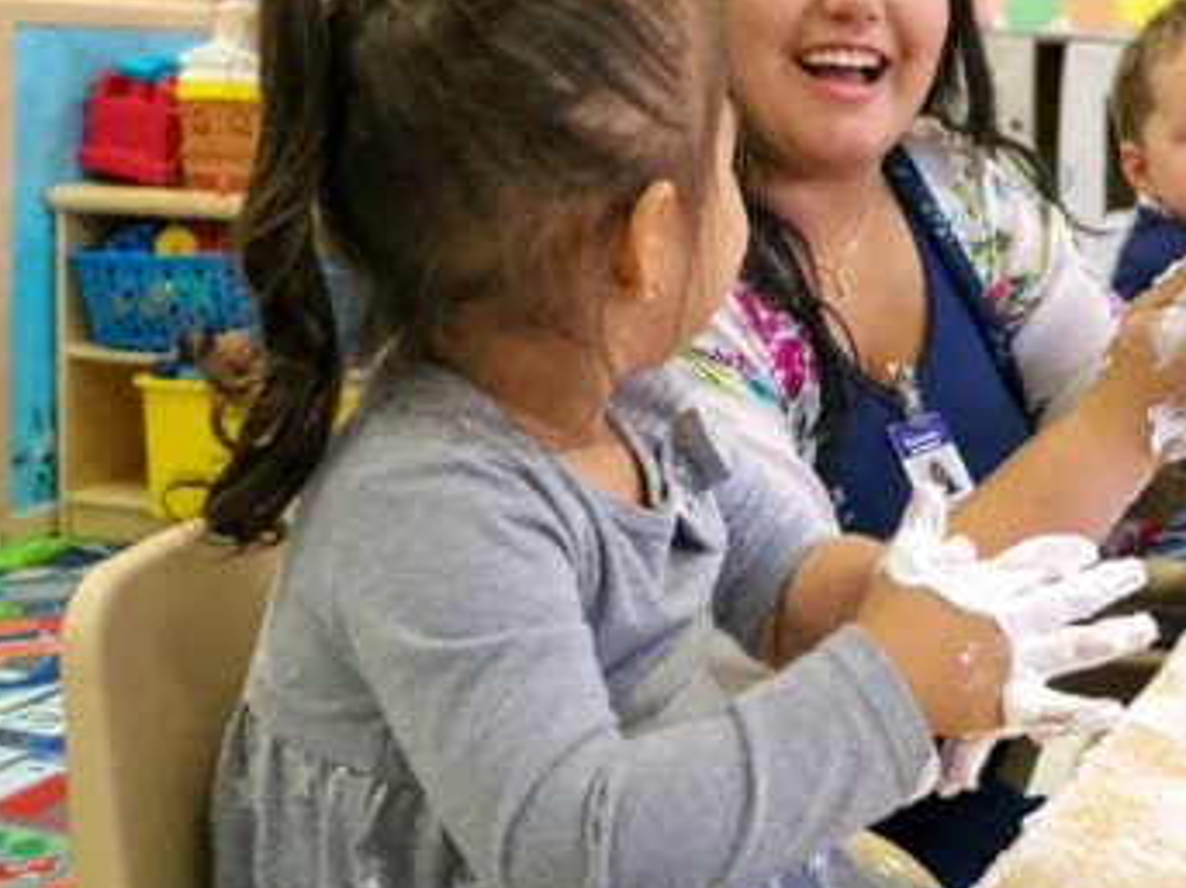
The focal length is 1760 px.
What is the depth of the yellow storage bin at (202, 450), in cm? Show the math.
Edges: (133, 383), (357, 384)
True size ~ 39.5 cm
Apparent size = sqrt((357 - 133)**2 + (384 - 383)**2) = 224 px
Distance = focal length * true size / apparent size = 1760 * 39.5 / 224 = 310.4 cm
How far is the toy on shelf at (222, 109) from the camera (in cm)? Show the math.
Edges: (220, 4), (219, 193)
True size ~ 32.9 cm
Apparent size = sqrt((220 - 219)**2 + (193 - 4)**2) = 189 px
Distance = focal length * true size / apparent size = 1760 * 32.9 / 189 = 306.4 cm
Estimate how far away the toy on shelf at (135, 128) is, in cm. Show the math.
Edges: (130, 55), (128, 184)
True size ~ 23.0 cm
Apparent size = sqrt((130 - 128)**2 + (184 - 55)**2) = 129 px
Distance = focal length * true size / apparent size = 1760 * 23.0 / 129 = 313.8 cm
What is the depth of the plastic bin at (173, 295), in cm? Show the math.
Edges: (77, 290), (245, 290)
True size ~ 29.7 cm
Apparent size = 245 - 77 = 168 px
Distance = focal length * true size / apparent size = 1760 * 29.7 / 168 = 311.1 cm
